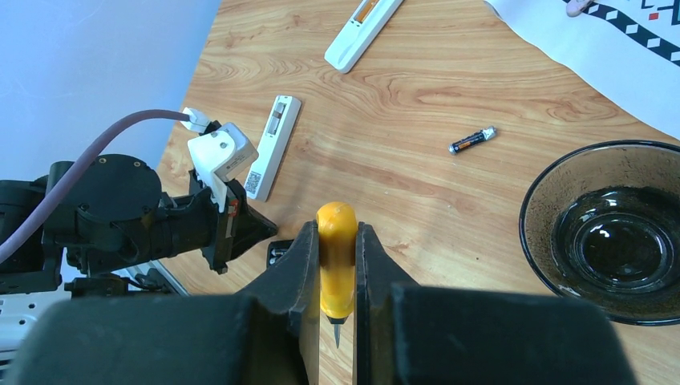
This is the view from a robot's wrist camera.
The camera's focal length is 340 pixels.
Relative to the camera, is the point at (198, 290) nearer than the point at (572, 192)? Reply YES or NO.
NO.
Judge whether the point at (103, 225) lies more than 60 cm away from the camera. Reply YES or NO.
NO.
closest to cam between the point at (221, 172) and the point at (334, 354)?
point at (221, 172)
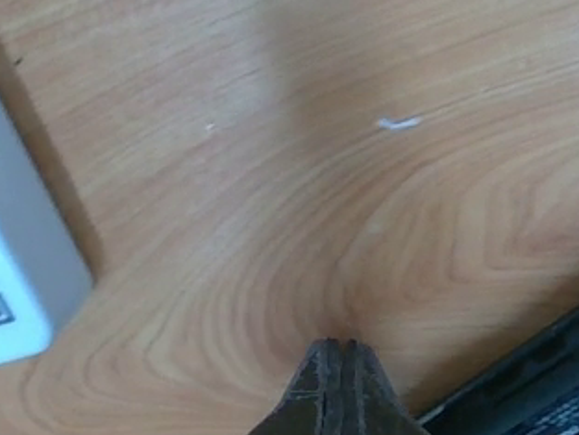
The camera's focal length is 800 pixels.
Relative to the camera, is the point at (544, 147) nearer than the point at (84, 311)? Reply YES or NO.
YES.
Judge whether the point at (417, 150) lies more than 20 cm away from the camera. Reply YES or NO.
NO.
